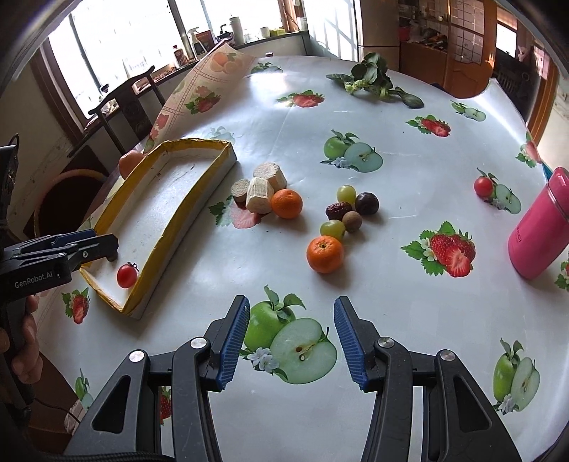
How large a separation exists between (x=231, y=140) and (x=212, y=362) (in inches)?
15.17

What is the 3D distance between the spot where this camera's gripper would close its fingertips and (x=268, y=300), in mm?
82

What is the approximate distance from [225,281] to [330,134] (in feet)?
0.890

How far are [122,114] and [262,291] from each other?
1359mm

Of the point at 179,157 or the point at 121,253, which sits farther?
the point at 179,157

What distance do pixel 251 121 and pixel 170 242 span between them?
273 mm

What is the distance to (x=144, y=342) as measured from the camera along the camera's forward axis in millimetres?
196

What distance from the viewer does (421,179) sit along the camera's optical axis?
253mm

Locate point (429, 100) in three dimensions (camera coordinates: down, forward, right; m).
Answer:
(-0.324, 0.335, 0.312)

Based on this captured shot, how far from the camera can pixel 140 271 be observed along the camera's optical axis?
25.2cm

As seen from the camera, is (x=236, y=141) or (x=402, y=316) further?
(x=236, y=141)

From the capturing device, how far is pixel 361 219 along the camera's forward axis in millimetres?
222

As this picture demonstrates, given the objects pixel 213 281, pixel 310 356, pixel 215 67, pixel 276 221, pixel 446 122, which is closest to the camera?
pixel 310 356

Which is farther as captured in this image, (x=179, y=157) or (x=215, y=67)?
(x=215, y=67)

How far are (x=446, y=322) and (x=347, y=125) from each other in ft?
1.054

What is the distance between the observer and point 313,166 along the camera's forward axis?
29.9 cm

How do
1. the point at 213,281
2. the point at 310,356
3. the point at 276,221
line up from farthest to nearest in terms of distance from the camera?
the point at 276,221 > the point at 213,281 > the point at 310,356

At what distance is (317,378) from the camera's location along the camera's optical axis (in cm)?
15.7

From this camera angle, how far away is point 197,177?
1.094 feet

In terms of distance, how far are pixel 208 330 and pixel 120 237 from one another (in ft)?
1.119

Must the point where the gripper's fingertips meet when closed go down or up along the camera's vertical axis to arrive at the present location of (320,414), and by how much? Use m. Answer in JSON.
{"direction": "down", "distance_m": 0.102}

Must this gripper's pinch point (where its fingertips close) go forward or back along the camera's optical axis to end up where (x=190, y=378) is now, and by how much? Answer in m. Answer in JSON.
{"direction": "back", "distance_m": 0.073}

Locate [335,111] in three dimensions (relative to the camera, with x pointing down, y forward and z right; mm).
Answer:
(-242, 340, 82)

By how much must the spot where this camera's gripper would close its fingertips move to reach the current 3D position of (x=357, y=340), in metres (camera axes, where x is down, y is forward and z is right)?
(0.002, -0.050, 0.026)

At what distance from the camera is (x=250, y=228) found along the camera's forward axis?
262 millimetres

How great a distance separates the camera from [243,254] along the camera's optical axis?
0.244m

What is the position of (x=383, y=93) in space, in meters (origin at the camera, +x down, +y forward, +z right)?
(-0.306, 0.336, 0.189)
